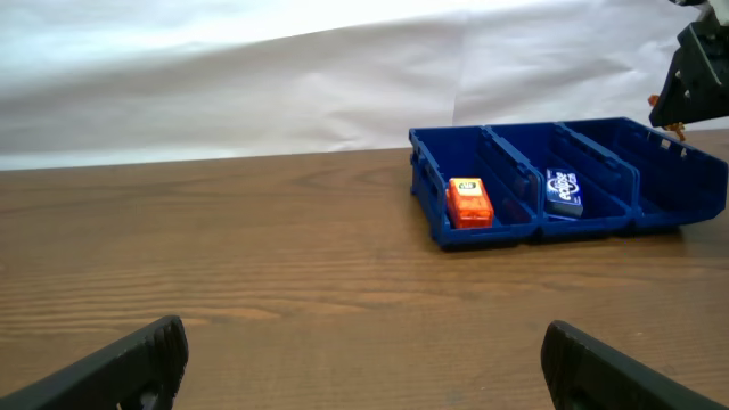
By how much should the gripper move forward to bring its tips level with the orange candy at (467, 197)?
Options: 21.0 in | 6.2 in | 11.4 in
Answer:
11.4 in
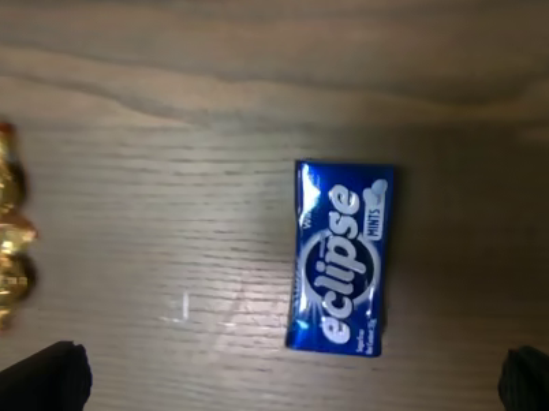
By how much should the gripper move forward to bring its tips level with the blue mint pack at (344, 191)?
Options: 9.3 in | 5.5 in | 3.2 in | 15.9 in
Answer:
3.2 in
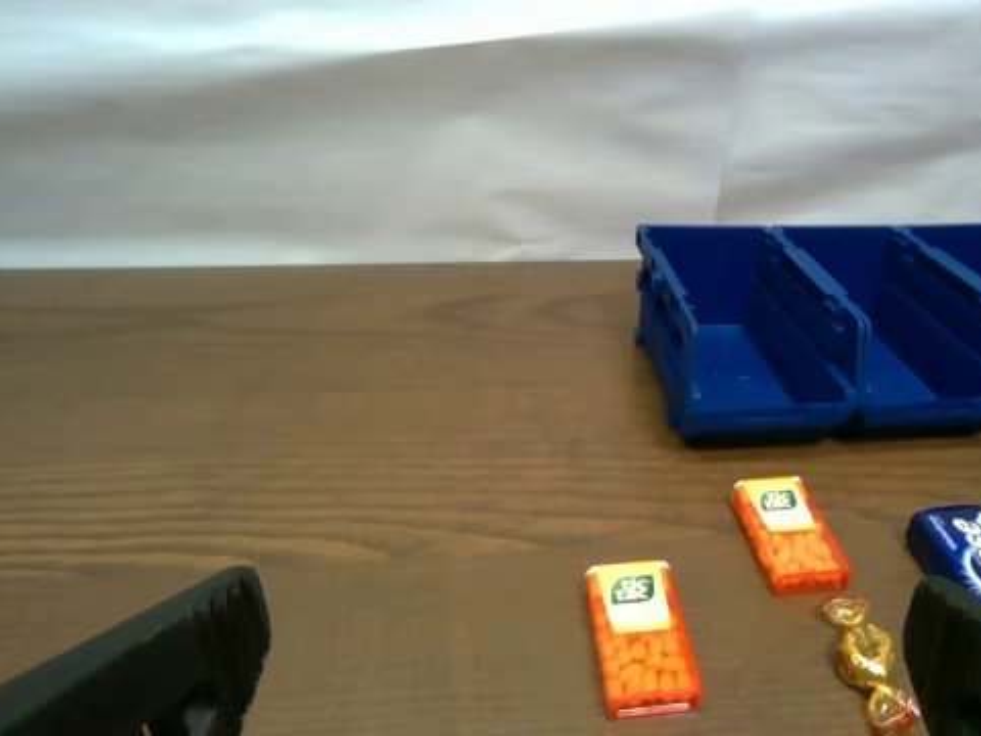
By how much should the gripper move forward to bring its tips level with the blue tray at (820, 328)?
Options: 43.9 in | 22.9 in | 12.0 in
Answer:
12.0 in
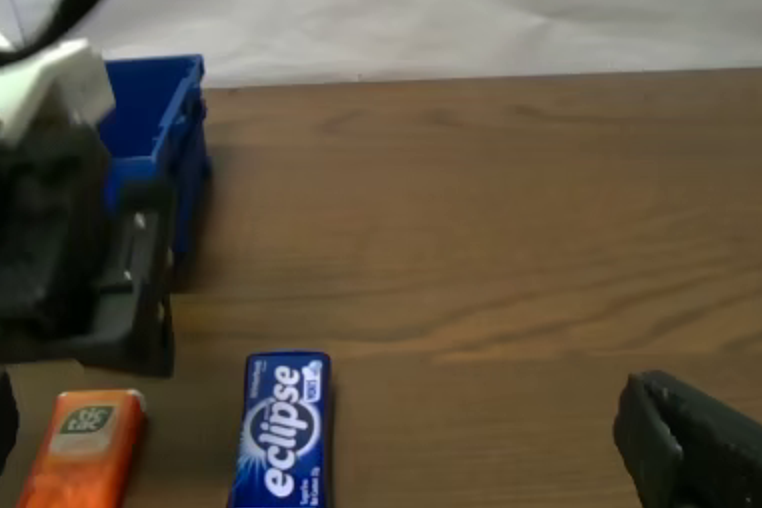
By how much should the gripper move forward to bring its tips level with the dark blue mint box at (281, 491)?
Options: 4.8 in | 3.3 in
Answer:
3.3 in
